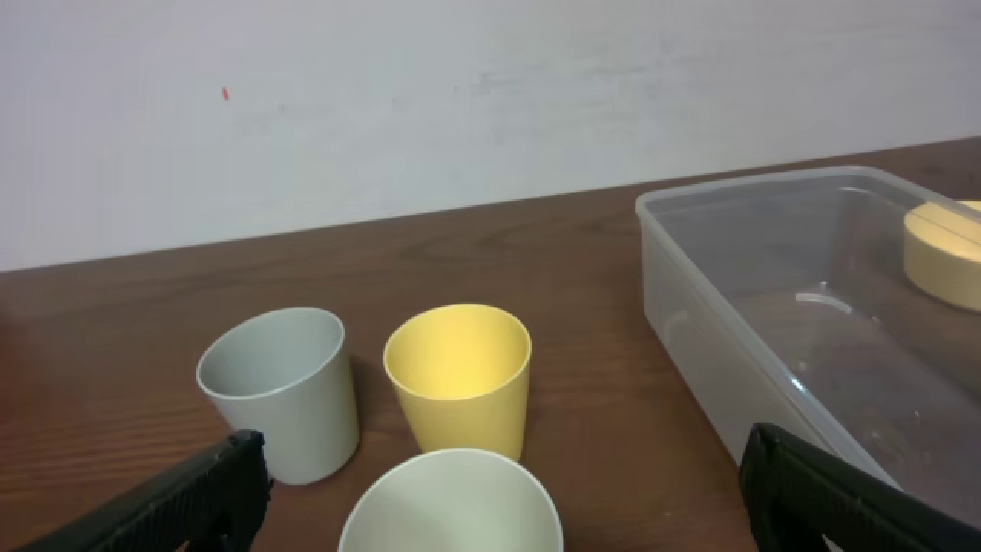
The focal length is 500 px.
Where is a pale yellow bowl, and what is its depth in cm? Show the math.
Location: (941, 258)
Opposite edges: (942, 207), (942, 299)
Span in the image = 299 - 207 = 92 px
Real span ~ 5.7 cm
Depth = focal length * real span / span in the image = 500 * 5.7 / 92 = 31.0 cm
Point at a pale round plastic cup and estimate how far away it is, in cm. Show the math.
Location: (273, 368)
Opposite edges: (245, 321), (349, 456)
Span in the image = sqrt((349 - 245)**2 + (456 - 321)**2) = 170 px
Real span ~ 10.1 cm
Depth = focal length * real span / span in the image = 500 * 10.1 / 170 = 29.7 cm
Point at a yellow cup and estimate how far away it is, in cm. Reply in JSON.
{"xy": [457, 351], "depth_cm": 29.9}
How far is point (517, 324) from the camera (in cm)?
26.5
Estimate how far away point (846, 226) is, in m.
0.37
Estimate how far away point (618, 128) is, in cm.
56.6
